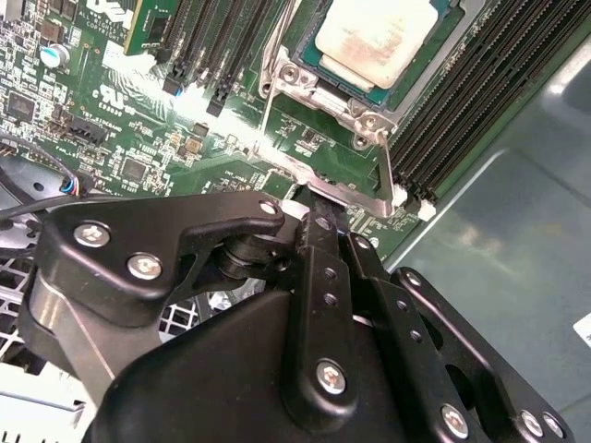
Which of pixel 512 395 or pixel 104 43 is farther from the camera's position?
pixel 104 43

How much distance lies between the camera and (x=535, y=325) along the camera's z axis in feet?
0.46

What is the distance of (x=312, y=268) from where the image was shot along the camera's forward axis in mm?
91

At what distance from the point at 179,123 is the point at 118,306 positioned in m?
0.14

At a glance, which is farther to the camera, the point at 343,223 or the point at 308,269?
the point at 343,223

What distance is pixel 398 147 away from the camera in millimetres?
194

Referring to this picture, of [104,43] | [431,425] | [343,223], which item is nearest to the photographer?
[431,425]

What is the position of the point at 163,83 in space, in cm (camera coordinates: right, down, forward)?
(-5.6, -5.9, 15.8)

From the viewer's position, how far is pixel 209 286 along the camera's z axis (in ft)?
0.34

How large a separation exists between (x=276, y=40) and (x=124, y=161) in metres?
0.10

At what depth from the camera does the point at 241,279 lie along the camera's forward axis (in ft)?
0.36

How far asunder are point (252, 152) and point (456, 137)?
0.11 meters

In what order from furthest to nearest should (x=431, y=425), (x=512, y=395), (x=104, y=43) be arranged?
(x=104, y=43) → (x=512, y=395) → (x=431, y=425)

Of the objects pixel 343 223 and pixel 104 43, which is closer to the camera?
pixel 343 223

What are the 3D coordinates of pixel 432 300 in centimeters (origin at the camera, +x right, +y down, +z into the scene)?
(4.2, 2.5, 11.1)

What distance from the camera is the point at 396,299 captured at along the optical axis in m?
0.10

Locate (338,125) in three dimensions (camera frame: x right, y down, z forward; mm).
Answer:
(23, -49, 190)

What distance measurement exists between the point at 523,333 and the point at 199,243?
0.13 meters

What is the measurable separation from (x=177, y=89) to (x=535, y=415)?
0.548 feet

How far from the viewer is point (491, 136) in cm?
19.4

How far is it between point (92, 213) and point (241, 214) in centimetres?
4.0

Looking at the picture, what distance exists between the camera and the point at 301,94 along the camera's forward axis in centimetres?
17.5

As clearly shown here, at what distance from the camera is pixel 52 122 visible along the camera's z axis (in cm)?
18.2
